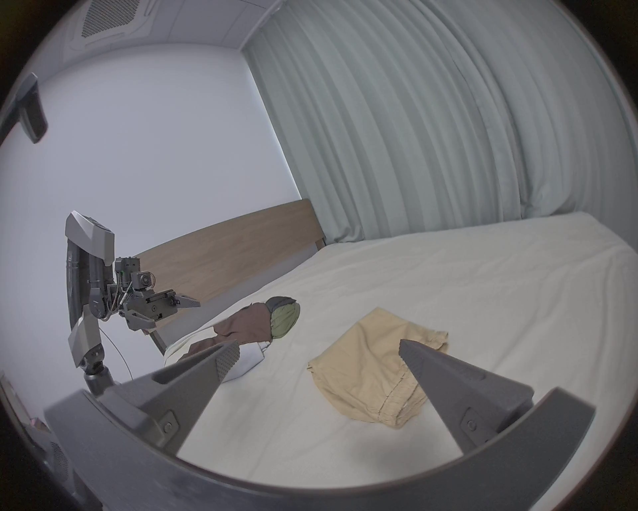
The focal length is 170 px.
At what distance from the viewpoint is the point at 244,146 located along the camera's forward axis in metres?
1.183

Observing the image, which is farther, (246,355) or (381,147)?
(381,147)

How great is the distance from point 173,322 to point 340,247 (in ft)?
4.038

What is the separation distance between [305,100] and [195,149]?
0.932 meters

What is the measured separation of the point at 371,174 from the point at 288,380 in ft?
4.067

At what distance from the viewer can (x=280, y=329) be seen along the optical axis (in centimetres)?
55.7

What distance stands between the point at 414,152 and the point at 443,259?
2.280 feet

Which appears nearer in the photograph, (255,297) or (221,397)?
(221,397)

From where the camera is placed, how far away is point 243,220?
3.609ft

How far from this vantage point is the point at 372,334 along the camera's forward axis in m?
0.380

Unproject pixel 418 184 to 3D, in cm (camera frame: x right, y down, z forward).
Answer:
(63.2, -44.9, 93.7)

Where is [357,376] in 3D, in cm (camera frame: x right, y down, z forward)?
(7.5, 22.7, 28.4)

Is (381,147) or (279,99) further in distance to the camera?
(279,99)

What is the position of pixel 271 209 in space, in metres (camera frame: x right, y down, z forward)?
(-0.354, -0.356, 1.263)

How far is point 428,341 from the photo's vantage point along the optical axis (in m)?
0.266

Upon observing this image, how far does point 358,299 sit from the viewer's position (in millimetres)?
592

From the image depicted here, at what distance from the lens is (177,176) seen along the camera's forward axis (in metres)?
0.840

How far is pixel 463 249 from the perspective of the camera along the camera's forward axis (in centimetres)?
62.2

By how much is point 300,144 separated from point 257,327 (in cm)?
140.5

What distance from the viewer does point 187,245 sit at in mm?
838

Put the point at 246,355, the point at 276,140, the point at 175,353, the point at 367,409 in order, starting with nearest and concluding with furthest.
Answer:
1. the point at 367,409
2. the point at 246,355
3. the point at 175,353
4. the point at 276,140

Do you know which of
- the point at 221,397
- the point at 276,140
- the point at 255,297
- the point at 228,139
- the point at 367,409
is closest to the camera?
the point at 367,409

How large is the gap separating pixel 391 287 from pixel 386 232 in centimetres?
75.6
